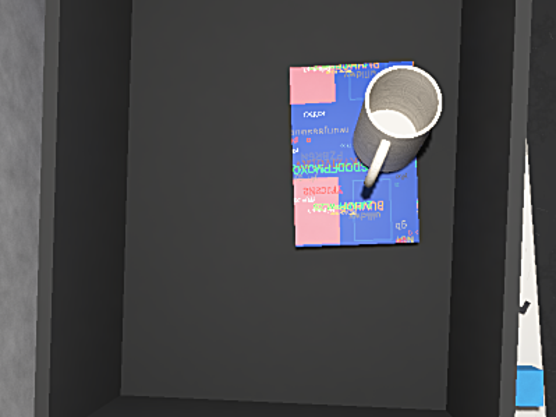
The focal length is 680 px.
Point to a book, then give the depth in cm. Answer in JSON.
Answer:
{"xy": [337, 165], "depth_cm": 76.3}

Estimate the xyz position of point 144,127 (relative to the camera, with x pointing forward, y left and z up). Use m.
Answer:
(0.800, 0.155, 0.092)

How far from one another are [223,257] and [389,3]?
34.2cm

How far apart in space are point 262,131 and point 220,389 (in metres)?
0.300

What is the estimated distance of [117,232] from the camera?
2.491 ft

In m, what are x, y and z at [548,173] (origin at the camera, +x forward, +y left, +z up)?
(1.551, -0.606, 0.076)

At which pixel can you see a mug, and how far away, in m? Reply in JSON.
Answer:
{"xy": [397, 112], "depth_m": 0.760}

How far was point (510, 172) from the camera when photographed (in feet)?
1.828

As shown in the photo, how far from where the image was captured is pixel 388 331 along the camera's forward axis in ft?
2.504

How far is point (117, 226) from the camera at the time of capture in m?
0.759

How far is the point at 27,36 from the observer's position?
125.1cm

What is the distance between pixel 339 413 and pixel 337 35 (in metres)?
0.422

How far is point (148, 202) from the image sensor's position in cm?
79.2

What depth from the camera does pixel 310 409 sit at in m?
0.731

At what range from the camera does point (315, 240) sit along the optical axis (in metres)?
0.757
